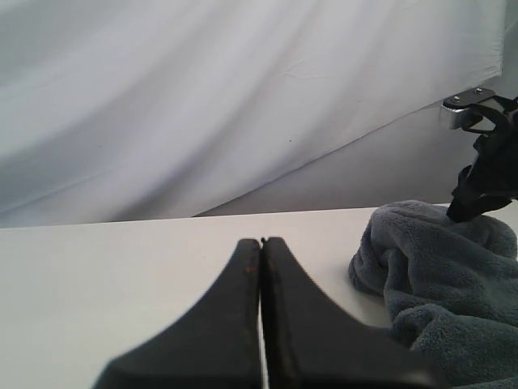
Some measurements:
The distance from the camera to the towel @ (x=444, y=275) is 31 cm.
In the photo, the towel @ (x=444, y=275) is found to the right of the gripper.
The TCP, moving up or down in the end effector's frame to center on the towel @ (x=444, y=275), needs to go 11 cm down.
